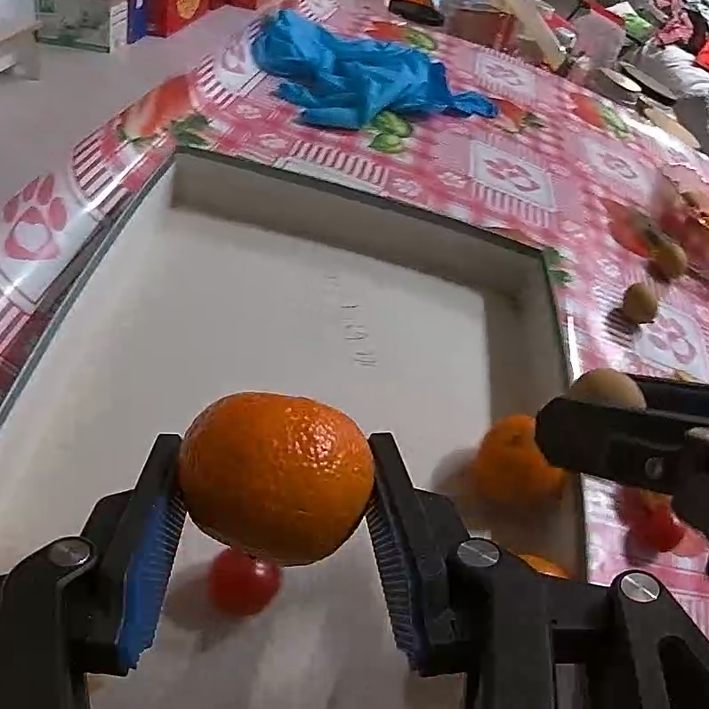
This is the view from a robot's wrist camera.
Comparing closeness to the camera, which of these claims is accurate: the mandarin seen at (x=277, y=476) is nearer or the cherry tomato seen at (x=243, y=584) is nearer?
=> The mandarin is nearer
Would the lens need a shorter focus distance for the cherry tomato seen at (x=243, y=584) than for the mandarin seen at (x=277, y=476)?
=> No
